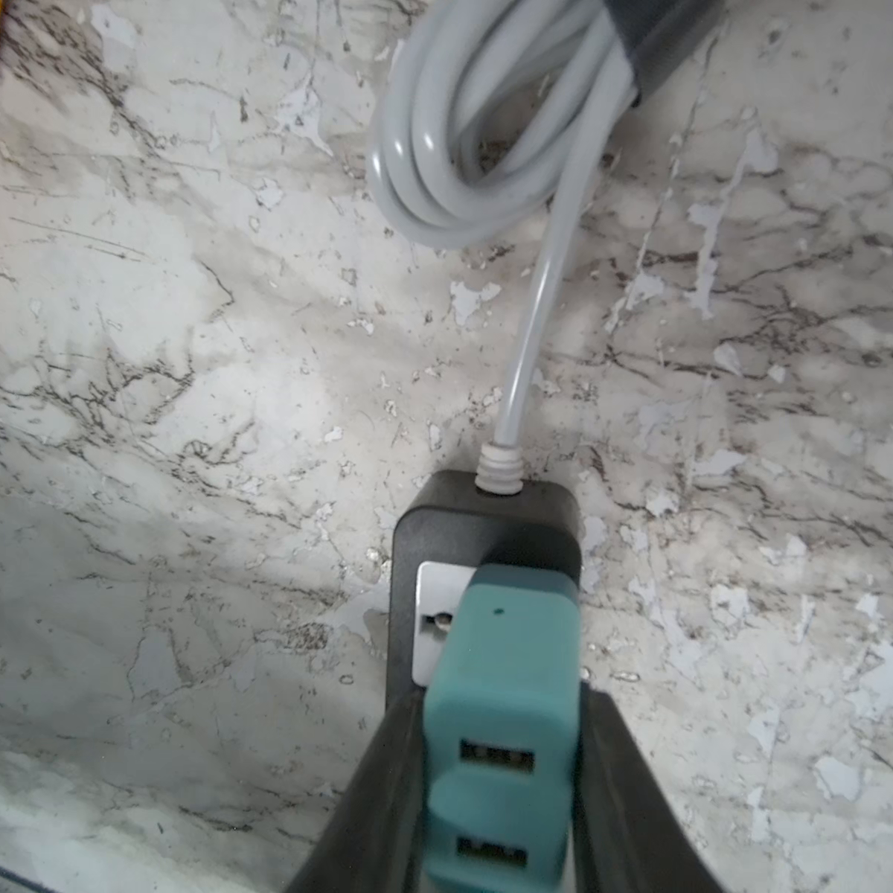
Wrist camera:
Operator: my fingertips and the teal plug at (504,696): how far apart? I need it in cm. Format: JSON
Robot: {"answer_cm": 2.3}
